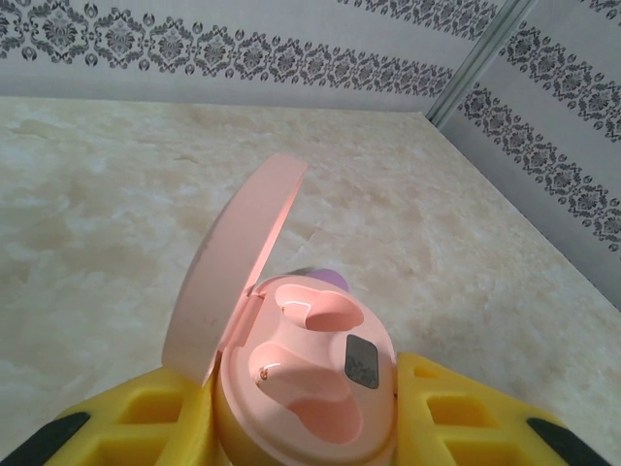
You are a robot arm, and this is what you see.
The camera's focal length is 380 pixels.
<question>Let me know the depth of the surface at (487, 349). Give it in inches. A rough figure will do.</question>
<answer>18 inches</answer>
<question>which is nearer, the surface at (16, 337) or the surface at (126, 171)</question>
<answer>the surface at (16, 337)</answer>
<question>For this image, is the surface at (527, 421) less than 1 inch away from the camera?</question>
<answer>nope</answer>
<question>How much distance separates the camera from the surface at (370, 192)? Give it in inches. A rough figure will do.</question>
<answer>22 inches</answer>
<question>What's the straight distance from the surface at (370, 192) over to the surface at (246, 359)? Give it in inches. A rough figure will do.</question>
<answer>20 inches</answer>
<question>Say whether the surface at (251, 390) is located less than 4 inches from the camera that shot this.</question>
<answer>yep</answer>
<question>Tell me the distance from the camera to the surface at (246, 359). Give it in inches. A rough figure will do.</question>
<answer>3 inches</answer>
